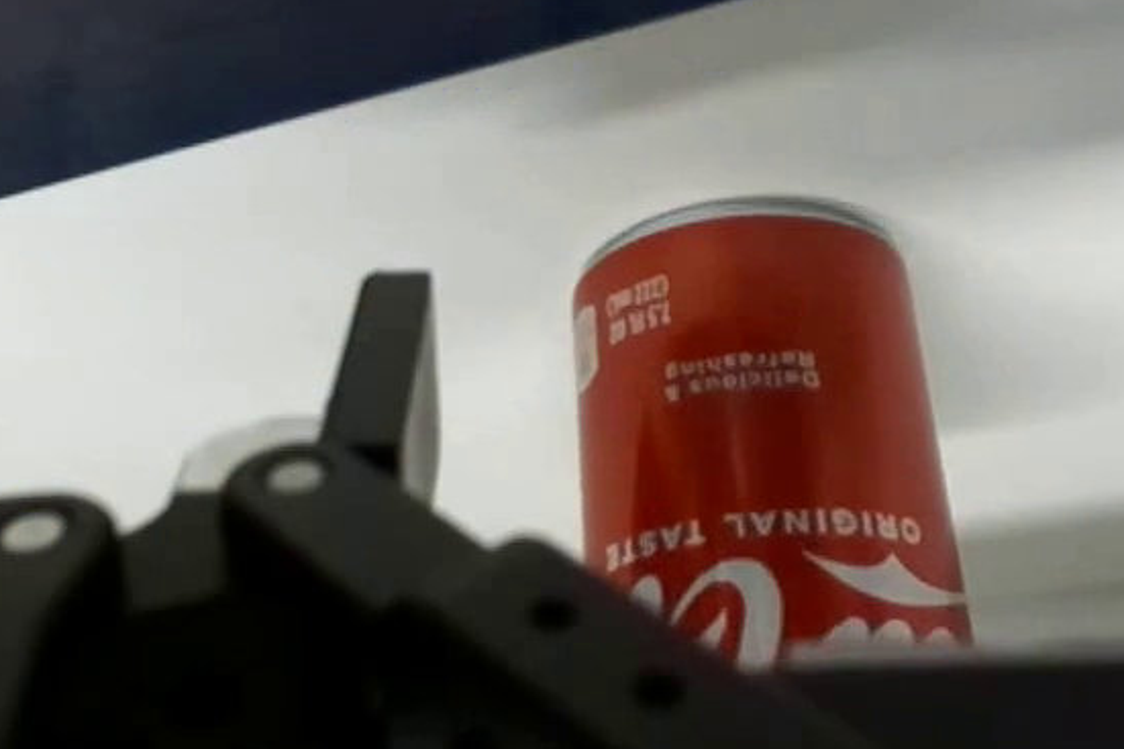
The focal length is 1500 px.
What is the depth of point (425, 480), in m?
0.140
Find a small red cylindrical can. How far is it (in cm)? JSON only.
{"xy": [772, 533], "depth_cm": 20.8}
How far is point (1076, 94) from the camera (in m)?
0.211
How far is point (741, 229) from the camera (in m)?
0.235
